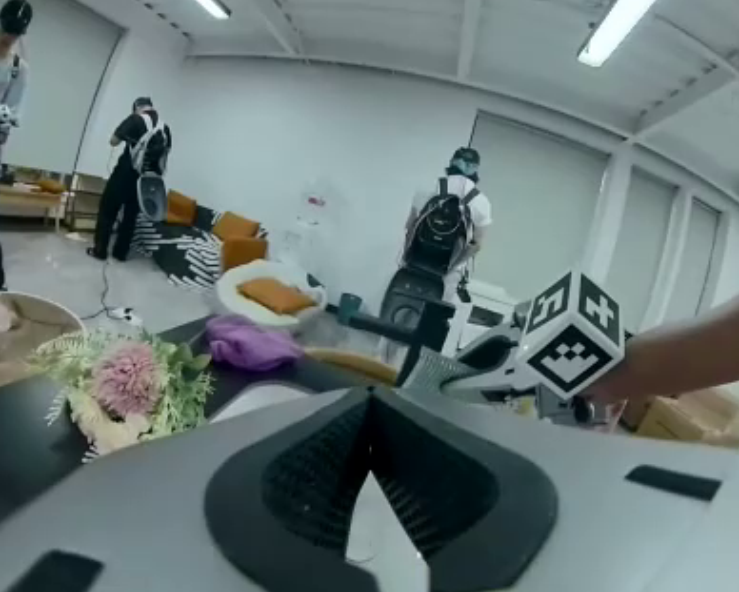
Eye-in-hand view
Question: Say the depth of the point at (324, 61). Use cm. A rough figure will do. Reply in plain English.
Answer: The depth of the point at (324, 61) is 263 centimeters.

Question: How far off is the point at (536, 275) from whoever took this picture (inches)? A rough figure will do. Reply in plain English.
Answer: Relative to the camera, the point at (536, 275) sits at a depth of 112 inches.

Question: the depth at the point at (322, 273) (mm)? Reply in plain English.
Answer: The camera sees the point at (322, 273) at a depth of 3079 millimeters.

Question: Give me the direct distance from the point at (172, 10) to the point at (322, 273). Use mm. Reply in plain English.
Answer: The point at (172, 10) and the point at (322, 273) sit about 3858 millimeters from each other.

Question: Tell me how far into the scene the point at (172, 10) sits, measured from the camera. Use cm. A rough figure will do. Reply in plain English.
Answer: Along the camera's viewing axis, the point at (172, 10) is 200 centimeters out.

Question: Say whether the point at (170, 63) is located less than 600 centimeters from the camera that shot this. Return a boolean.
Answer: true

